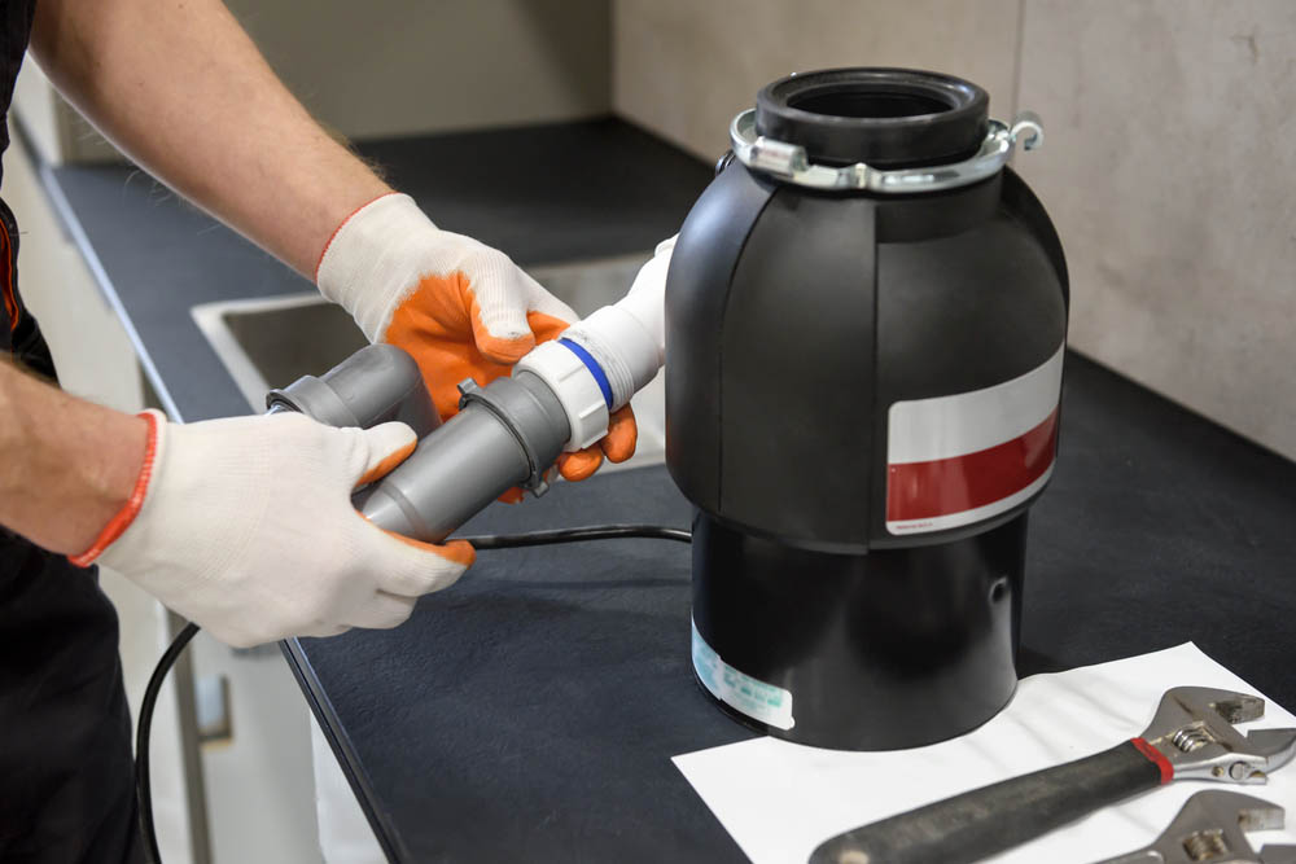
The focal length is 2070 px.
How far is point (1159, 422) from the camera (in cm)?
146.9
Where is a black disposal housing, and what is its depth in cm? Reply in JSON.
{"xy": [863, 416], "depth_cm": 95.3}
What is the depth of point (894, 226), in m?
0.952
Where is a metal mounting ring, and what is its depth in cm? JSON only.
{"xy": [880, 178], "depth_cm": 94.4}
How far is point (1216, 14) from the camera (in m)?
1.378
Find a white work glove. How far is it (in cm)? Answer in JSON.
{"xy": [272, 529], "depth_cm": 103.3}
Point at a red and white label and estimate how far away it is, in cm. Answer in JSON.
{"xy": [971, 451], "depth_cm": 96.8}
